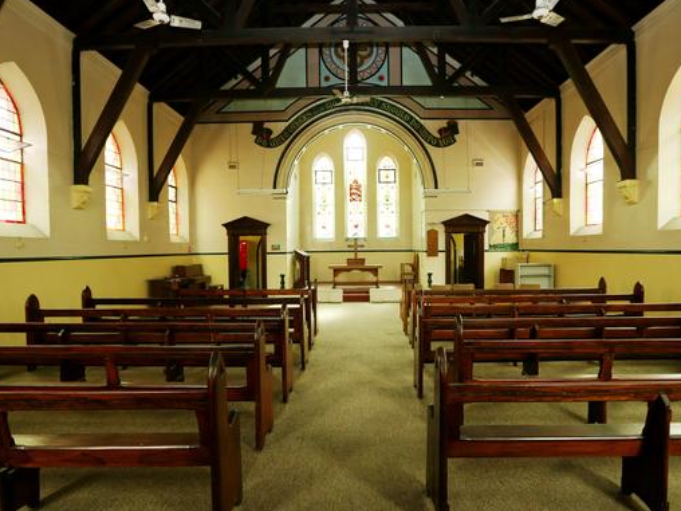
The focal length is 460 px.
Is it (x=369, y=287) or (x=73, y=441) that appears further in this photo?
(x=369, y=287)

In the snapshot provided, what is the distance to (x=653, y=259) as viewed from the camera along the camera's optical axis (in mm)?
6591

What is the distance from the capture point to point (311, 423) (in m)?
3.73

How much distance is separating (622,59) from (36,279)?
31.0 ft

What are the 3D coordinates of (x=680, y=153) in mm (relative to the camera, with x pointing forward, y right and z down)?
(6404, 4787, -1435)

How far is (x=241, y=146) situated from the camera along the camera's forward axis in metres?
12.3

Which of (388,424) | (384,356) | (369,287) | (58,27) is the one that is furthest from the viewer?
(369,287)

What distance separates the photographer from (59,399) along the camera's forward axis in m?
2.14

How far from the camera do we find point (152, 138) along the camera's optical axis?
1002 cm

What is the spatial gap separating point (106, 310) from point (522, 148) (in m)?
10.4

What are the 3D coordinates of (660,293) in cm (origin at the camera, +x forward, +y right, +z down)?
(641, 451, 53)

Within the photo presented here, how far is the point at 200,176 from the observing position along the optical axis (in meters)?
12.4

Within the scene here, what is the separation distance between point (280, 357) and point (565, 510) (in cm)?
254

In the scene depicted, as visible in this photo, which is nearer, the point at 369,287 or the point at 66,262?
the point at 66,262

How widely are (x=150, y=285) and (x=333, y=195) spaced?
7291mm

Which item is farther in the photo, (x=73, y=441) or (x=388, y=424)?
(x=388, y=424)

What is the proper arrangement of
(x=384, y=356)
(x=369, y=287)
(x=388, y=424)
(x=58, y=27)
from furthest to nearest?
(x=369, y=287), (x=58, y=27), (x=384, y=356), (x=388, y=424)

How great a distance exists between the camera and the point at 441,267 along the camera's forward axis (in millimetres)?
11911

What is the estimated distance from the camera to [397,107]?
1203 centimetres

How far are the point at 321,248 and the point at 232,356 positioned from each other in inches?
470

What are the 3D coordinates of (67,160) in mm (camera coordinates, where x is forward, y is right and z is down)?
(7324, -4216, -1474)

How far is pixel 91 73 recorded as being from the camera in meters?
7.99

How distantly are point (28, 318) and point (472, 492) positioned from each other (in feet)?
15.9
